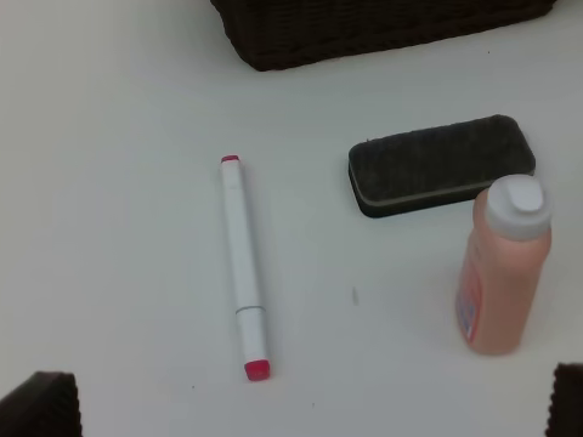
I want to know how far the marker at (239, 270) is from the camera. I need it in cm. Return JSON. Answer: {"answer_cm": 41.6}
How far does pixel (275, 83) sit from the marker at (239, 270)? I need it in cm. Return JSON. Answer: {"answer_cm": 17.0}
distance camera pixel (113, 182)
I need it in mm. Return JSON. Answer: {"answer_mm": 481}
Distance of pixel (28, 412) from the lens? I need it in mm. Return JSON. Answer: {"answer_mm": 103}
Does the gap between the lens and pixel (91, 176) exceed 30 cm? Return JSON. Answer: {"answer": true}
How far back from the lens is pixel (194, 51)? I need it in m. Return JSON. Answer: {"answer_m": 0.554}
